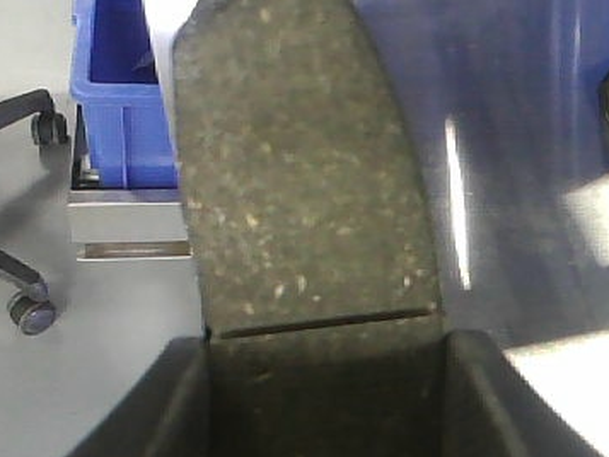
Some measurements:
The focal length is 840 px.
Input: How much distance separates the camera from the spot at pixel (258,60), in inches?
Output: 4.9 inches
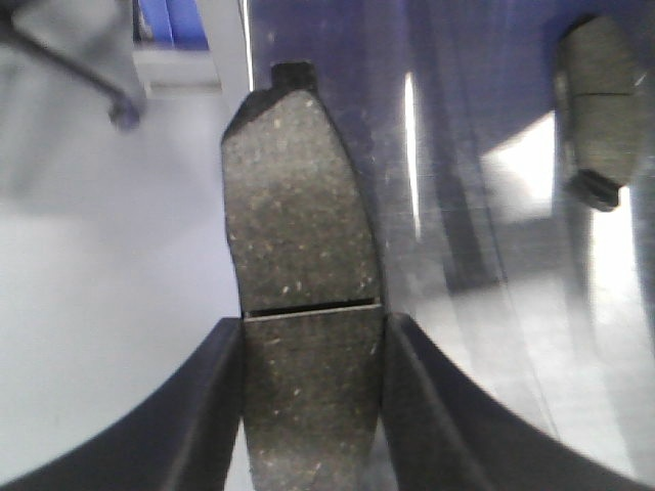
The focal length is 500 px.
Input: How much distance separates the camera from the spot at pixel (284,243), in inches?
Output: 4.8 inches
